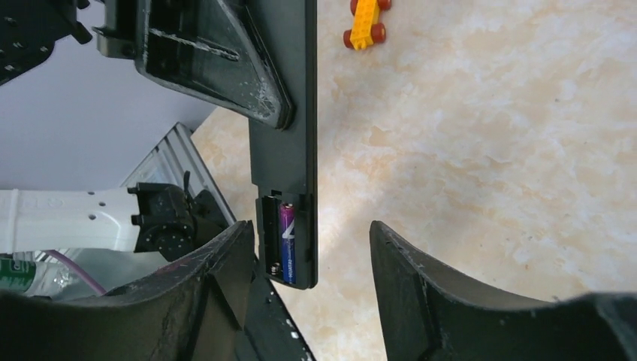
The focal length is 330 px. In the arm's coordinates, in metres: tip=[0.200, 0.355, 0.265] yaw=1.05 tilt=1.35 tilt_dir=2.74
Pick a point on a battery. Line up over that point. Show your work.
Battery: pixel (286, 208)
Where the gripper would land: (423, 292)
Gap right in the picture ≈ -0.016 m
Gap up in the picture ≈ 0.014 m
Picture right, in the arm's axes = (cos(yaw), sin(yaw)) = (cos(1.05), sin(1.05)) = (0.498, 0.867)
Picture up, in the arm's axes = (-sin(yaw), cos(yaw)) = (-0.867, 0.498)
Move = gap right * picture right + gap up * picture up = -0.016 * (0.498, 0.867) + 0.014 * (-0.867, 0.498) = (-0.020, -0.007) m
Target = tip + move = (0.200, 0.355) + (-0.020, -0.007) = (0.180, 0.348) m
Distance to move = sqrt((-0.020)^2 + (-0.007)^2) = 0.021 m
Lined up to begin with (within 0.02 m)? 0.021 >= 0.02, so no
